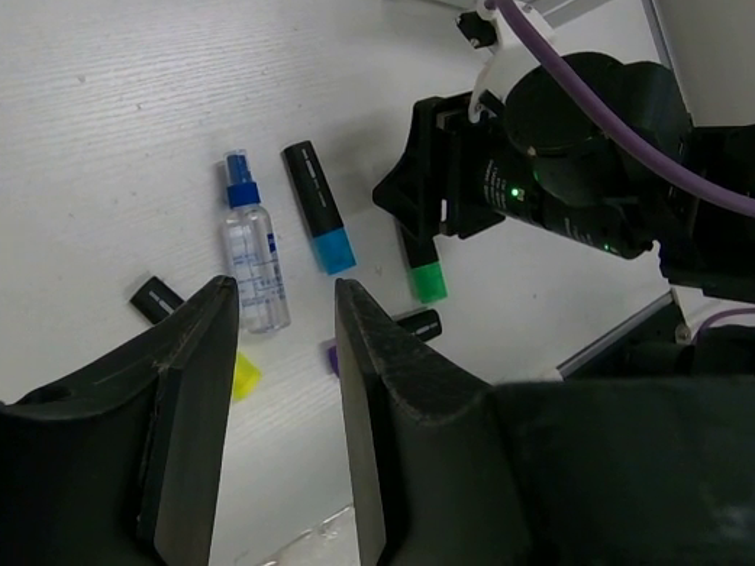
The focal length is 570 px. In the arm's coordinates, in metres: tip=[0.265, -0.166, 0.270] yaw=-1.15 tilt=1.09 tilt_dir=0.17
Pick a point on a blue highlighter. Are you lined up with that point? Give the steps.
Blue highlighter: at (310, 186)
Where the gripper would land if lowered vertically: (137, 303)
Offset right in the picture ≈ 0.125 m
Offset up in the picture ≈ 0.088 m
Picture right, in the arm's axes = (cos(yaw), sin(yaw)) = (cos(-1.15), sin(-1.15)) = (0.408, -0.913)
Picture up, in the arm's axes = (-sin(yaw), cos(yaw)) = (0.913, 0.408)
Move = offset right × picture right + offset up × picture up = 0.125 × (0.408, -0.913) + 0.088 × (0.913, 0.408) = (0.131, -0.078) m
Target = tip + move = (0.265, -0.166) + (0.131, -0.078) = (0.396, -0.244) m
Length of the move = √(0.131² + (-0.078)²) = 0.152 m
Lined up (within 0.02 m)? 0.152 ≥ 0.02, so no
